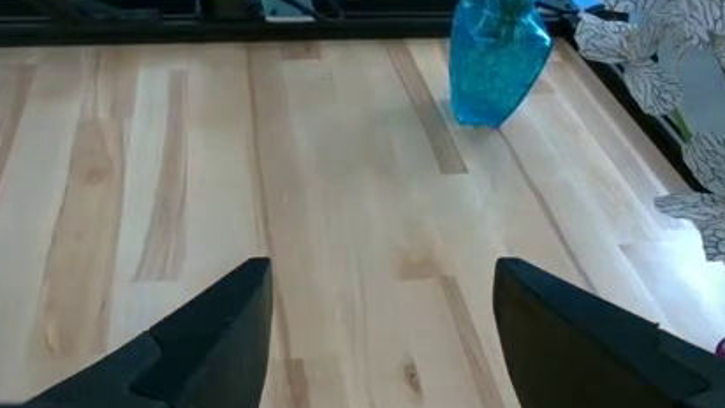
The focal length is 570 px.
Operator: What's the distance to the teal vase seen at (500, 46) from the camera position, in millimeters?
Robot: I'd estimate 446 mm.
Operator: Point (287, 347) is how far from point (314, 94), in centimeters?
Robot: I'd say 25.3 cm.
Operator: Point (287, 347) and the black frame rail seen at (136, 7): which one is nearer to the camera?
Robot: Point (287, 347) is nearer the lens.
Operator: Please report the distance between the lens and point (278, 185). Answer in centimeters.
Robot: About 42.7 cm from the camera.
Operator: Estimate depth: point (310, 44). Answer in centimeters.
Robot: Around 56.7 cm.
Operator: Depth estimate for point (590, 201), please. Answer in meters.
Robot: Approximately 0.453 m.
